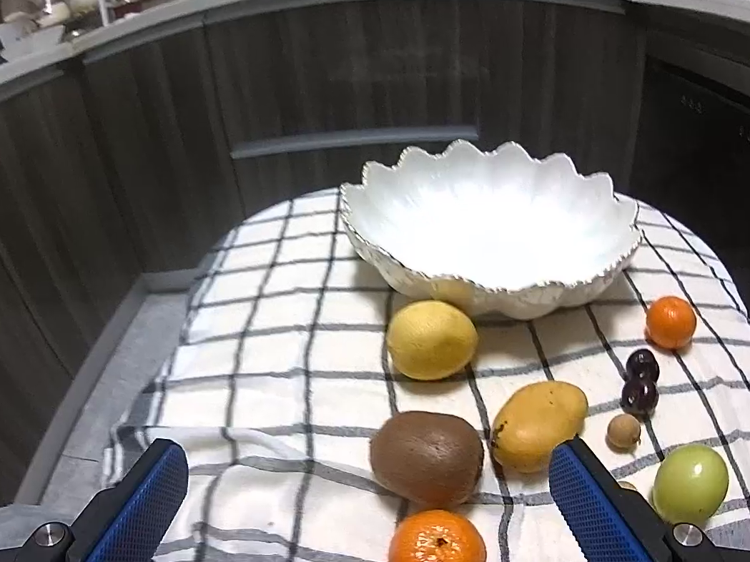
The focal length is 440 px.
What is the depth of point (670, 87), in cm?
65.9
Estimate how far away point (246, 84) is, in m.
0.87
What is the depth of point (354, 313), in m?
0.38
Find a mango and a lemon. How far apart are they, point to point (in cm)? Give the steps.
Mango: pixel (538, 426), depth ≈ 23.1 cm
Lemon: pixel (431, 341), depth ≈ 28.1 cm
Difference across the image ≈ 7.2 cm
Depth difference = 28.1 - 23.1 = 5.0 cm
Distance = sqrt(difference across the image^2 + depth difference^2) = sqrt(7.2^2 + 5.0^2) = 8.8 cm
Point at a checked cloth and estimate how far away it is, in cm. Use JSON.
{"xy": [287, 347], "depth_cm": 35.0}
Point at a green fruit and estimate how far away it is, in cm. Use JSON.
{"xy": [690, 482], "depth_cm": 17.7}
